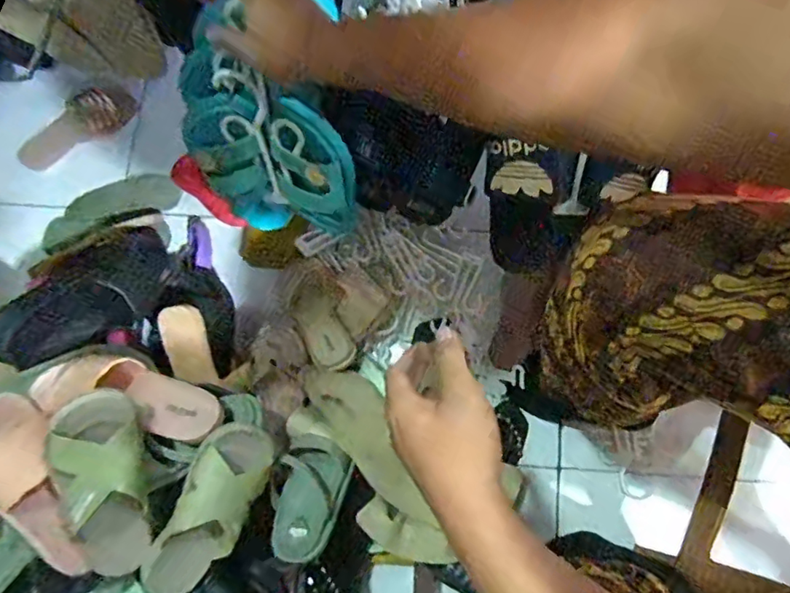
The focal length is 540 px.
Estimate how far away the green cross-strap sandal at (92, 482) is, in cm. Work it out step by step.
Edges: (87, 393), (114, 577)
Actual size ≈ 20.5 cm
Size in the image = sqrt((114 - 87)^2 + (577 - 393)^2) = 186 px
Distance = focal length * actual size / size in the image = 540 * 20.5 / 186 = 59.5 cm
